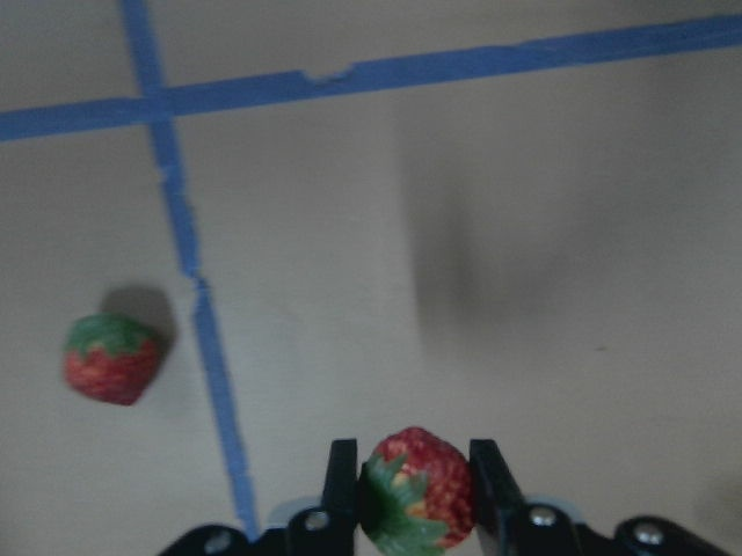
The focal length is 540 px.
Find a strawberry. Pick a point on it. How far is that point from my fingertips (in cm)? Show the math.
Where the fingertips would meet: pixel (413, 473), depth ≈ 16.0 cm
Strawberry: pixel (111, 352), depth ≈ 18.6 cm
Forward = object depth - fingertip depth = 18.6 - 16.0 = 2.6 cm
Right of the fingertips ≈ -10.2 cm
Down from the fingertips ≈ -3.3 cm
Straight-line distance = √(forward² + right² + down²) = √(2.6² + (-10.2)² + (-3.3)²) = 11.0 cm
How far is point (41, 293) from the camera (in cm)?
20.8
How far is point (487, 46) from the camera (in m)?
0.180
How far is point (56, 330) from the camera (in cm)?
21.1
